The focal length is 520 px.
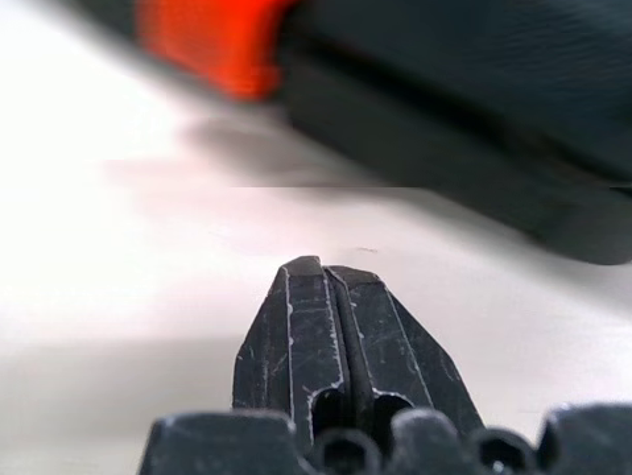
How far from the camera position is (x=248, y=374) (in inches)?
2.56

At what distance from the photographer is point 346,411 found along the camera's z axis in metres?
0.062

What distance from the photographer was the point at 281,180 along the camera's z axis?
138 millimetres

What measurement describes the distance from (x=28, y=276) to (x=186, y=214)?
3.9 centimetres

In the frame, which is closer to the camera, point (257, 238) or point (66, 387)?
point (66, 387)

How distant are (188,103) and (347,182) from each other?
51 mm

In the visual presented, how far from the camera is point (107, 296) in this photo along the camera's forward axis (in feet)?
0.350

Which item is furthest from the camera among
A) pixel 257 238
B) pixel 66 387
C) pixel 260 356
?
pixel 257 238

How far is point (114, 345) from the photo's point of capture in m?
0.101

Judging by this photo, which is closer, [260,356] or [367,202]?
[260,356]

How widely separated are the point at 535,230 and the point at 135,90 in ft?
0.378

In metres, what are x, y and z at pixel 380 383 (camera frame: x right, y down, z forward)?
(0.008, 0.017, 0.061)

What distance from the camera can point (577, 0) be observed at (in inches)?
3.27

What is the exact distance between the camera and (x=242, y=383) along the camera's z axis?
64 mm

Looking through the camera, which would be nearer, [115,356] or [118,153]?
[115,356]

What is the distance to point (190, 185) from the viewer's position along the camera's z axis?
133mm

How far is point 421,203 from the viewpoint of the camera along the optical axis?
141mm

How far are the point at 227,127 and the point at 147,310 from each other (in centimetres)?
6.2

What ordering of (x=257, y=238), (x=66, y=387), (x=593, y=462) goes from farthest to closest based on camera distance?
(x=257, y=238), (x=66, y=387), (x=593, y=462)

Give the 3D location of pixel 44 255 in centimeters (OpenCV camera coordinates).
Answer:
(-5.9, 0.4, 11.0)

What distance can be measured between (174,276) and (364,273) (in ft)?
0.172

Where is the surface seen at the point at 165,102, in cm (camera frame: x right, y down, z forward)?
(-4.3, -3.8, 14.8)

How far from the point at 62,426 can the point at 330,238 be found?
2.83 inches
